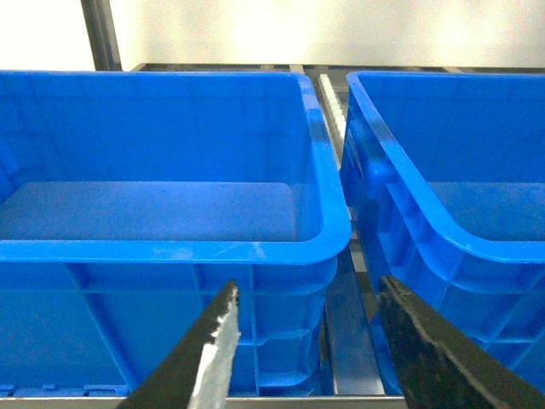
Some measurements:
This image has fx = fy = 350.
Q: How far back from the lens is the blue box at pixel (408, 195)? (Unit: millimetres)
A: Close to 228 mm.
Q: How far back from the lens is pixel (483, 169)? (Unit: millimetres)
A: Close to 498 mm.
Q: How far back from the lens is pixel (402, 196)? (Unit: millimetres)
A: Close to 242 mm.
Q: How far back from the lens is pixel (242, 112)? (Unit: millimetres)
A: Close to 433 mm.
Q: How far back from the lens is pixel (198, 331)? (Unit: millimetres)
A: Close to 77 mm.
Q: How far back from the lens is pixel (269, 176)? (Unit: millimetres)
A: Close to 491 mm.
